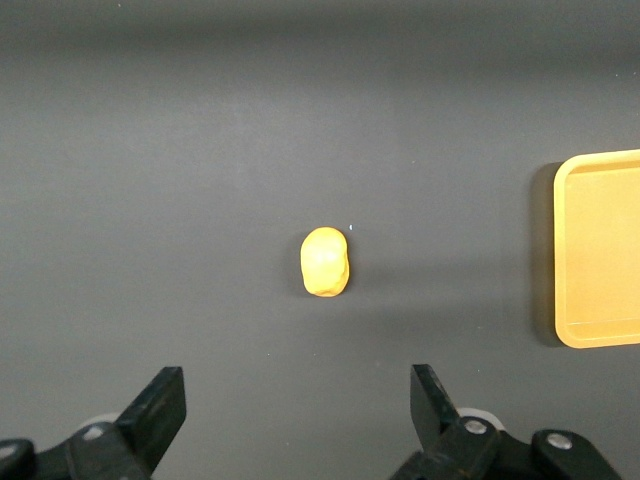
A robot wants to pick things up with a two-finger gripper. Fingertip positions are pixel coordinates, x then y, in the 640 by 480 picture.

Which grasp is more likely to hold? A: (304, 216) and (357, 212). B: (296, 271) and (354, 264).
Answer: B

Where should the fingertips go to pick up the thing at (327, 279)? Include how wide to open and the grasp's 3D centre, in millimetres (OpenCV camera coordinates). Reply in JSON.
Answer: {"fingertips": [[294, 262], [355, 261]], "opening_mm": 81, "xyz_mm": [2, 24, 520]}

